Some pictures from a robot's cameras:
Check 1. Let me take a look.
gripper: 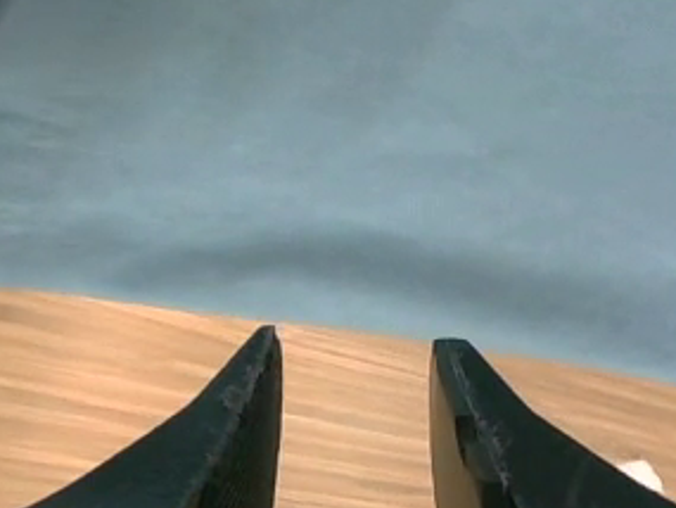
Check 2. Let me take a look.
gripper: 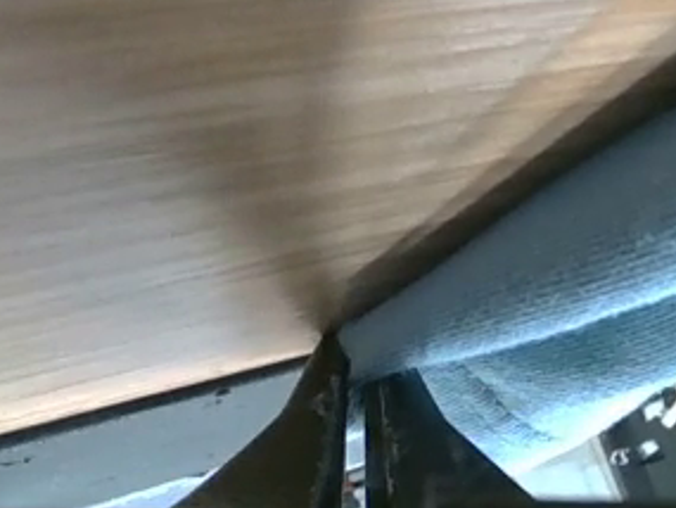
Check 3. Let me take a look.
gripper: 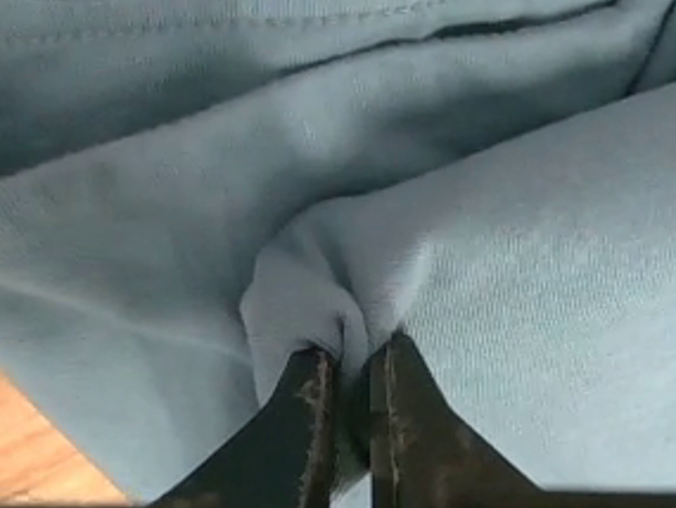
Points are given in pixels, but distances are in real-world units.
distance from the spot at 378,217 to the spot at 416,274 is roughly 1 centimetre
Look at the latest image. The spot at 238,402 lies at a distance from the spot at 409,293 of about 5 centimetres.
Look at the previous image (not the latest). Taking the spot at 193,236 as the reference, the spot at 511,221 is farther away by 2 centimetres.
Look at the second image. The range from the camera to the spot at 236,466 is 9 centimetres.
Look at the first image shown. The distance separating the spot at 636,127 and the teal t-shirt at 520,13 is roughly 5 centimetres.
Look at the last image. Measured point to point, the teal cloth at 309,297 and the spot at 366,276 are 1 centimetre apart.
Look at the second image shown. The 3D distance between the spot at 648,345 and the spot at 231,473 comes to 5 centimetres.
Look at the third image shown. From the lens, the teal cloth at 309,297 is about 14 centimetres away.
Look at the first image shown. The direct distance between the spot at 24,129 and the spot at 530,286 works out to 13 centimetres.
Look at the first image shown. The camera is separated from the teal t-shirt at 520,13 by 17 centimetres.
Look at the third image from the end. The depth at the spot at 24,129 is 17 centimetres.
